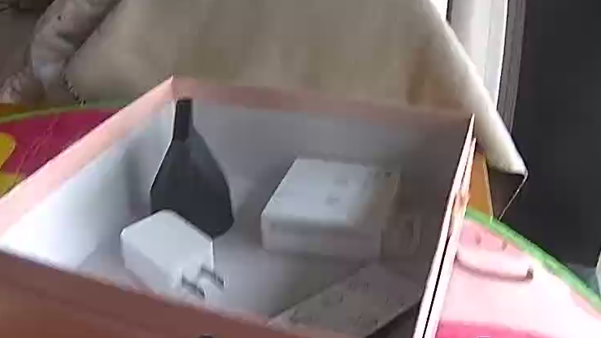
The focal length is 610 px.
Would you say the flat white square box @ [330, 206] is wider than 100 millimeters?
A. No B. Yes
A
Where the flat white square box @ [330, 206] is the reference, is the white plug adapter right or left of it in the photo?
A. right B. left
B
